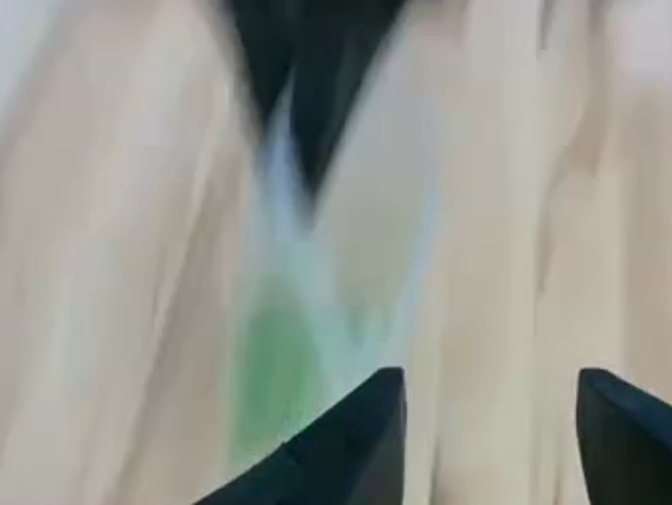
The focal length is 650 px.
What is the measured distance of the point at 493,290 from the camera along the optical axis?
0.313 m

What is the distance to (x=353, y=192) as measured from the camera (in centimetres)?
33.9

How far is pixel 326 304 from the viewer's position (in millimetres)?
310

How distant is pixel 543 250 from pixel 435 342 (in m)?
0.077

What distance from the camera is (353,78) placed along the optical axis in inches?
7.37

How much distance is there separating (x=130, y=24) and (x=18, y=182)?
0.379ft

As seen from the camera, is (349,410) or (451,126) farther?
(451,126)

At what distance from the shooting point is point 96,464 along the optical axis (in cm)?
27.6

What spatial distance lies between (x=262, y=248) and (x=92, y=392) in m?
0.099

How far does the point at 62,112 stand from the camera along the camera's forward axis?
36.2 cm

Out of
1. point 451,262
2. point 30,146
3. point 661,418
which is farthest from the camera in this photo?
point 30,146

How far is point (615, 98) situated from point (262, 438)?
0.278 metres

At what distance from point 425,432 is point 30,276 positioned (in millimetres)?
195

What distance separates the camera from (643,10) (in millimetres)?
408

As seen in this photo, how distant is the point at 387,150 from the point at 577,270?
4.68 inches

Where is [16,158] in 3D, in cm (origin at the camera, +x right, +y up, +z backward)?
(-15.8, 4.6, -34.8)

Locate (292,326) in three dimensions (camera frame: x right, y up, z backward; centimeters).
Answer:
(-1.9, -3.5, -30.5)

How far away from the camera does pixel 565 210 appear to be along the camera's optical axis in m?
0.335

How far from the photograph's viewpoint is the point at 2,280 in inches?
12.42

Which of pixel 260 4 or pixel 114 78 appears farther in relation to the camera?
pixel 114 78

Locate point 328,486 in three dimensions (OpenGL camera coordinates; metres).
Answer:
(-0.001, -0.024, -0.065)

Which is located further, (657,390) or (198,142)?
(198,142)

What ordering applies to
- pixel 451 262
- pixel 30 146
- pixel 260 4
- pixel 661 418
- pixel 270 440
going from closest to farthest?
1. pixel 661 418
2. pixel 260 4
3. pixel 270 440
4. pixel 451 262
5. pixel 30 146
